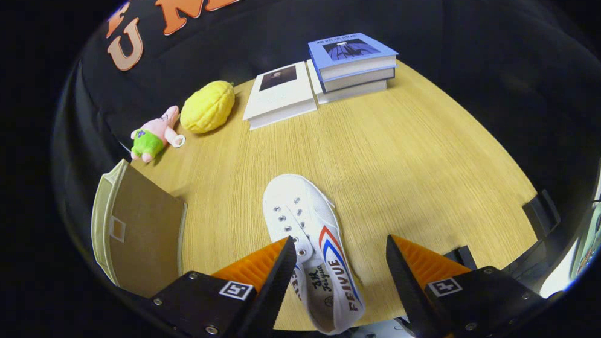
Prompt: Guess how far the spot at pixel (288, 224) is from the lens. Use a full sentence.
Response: The spot at pixel (288, 224) is at a depth of 0.217m.

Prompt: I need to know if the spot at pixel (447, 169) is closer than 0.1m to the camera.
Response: No

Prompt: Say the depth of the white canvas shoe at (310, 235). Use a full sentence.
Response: The distance from the camera to the white canvas shoe at (310, 235) is 0.199m.

